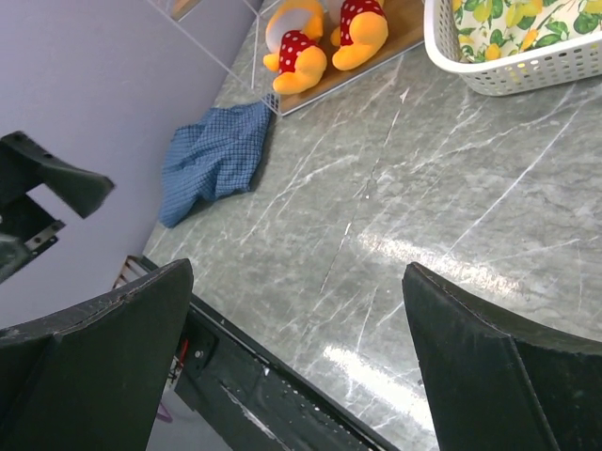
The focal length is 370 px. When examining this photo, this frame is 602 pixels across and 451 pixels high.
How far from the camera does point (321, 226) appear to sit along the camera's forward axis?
0.547 meters

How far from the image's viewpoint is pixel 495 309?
94 millimetres

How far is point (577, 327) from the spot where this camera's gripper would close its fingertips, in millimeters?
314

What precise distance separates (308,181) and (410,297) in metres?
0.467

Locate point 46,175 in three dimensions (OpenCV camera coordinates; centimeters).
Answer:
(-24.4, -4.5, 34.1)

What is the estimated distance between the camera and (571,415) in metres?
0.057

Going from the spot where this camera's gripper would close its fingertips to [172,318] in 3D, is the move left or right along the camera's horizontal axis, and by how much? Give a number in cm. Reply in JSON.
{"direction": "left", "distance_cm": 4.3}

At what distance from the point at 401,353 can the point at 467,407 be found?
0.349 metres

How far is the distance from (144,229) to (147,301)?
2.698ft

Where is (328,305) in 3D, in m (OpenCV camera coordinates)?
(0.027, 0.109, 0.493)

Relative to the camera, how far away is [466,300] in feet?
0.331

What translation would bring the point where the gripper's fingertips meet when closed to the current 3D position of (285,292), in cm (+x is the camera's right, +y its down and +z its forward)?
(-2.8, 8.3, 39.7)

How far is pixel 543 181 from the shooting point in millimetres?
386

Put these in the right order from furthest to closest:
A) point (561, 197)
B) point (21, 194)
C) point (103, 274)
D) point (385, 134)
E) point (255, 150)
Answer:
1. point (103, 274)
2. point (255, 150)
3. point (385, 134)
4. point (561, 197)
5. point (21, 194)

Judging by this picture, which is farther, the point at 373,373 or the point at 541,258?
the point at 373,373

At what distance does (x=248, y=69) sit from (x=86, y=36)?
31.7 cm

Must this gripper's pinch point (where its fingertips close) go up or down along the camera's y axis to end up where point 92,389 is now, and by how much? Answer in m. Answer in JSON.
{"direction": "down", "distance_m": 0.020}

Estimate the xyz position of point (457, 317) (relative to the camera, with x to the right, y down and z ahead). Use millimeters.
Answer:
(38, 24, 94)

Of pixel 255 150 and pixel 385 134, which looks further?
pixel 255 150

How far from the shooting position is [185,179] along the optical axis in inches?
27.75

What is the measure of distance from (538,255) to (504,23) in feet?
0.875

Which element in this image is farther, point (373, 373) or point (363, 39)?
point (363, 39)

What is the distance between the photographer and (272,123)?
70.3 cm

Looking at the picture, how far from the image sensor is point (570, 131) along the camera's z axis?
386 millimetres

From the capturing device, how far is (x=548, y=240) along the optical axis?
1.196 feet

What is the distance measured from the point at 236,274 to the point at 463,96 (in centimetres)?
43.4

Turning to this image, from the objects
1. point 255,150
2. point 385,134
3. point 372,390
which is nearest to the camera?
point 372,390
